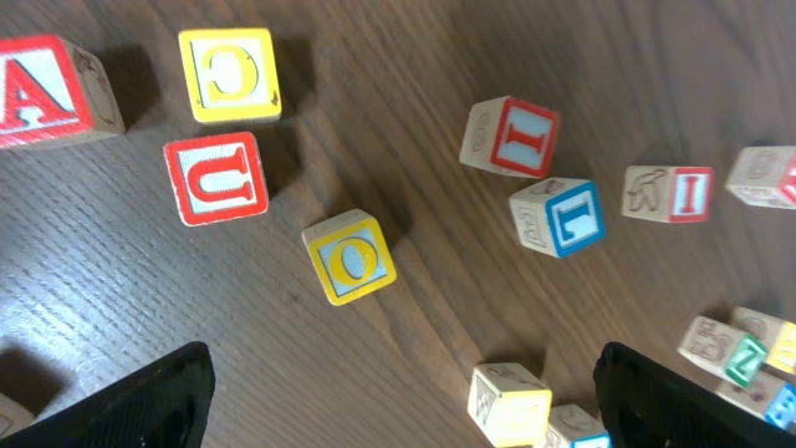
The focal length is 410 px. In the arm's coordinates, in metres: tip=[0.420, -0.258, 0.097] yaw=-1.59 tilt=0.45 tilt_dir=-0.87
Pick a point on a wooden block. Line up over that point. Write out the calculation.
Wooden block: pixel (343, 242)
Where the gripper would land: (337, 279)
Offset right in the picture ~ 0.003 m
Offset up in the picture ~ 0.015 m
Picture right, in the arm's axes = (cos(yaw), sin(yaw)) = (cos(-1.59), sin(-1.59)) = (-0.019, -1.000)
Picture up, in the arm's axes = (-sin(yaw), cos(yaw)) = (1.000, -0.019)
Move = offset right * picture right + offset up * picture up = 0.003 * (-0.019, -1.000) + 0.015 * (1.000, -0.019) = (0.015, -0.003) m
Goal = tip + move = (0.420, -0.258) + (0.015, -0.003) = (0.435, -0.261) m
Distance to move = sqrt(0.015**2 + (-0.003)**2) = 0.015 m
Lined up before moving (within 0.02 m)? 0.015 < 0.02, so yes
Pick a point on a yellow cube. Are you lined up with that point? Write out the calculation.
Yellow cube: pixel (228, 55)
Where the gripper would land: (337, 279)
Offset right in the picture ~ -0.037 m
Offset up in the picture ~ 0.083 m
Picture right, in the arm's axes = (cos(yaw), sin(yaw)) = (cos(-1.59), sin(-1.59)) = (-0.019, -1.000)
Picture up, in the arm's axes = (-sin(yaw), cos(yaw)) = (1.000, -0.019)
Move = offset right * picture right + offset up * picture up = -0.037 * (-0.019, -1.000) + 0.083 * (1.000, -0.019) = (0.084, 0.035) m
Goal = tip + move = (0.420, -0.258) + (0.084, 0.035) = (0.504, -0.223) m
Distance to move = sqrt(0.084**2 + 0.035**2) = 0.091 m
Lined up (within 0.02 m)? 0.091 >= 0.02, so no
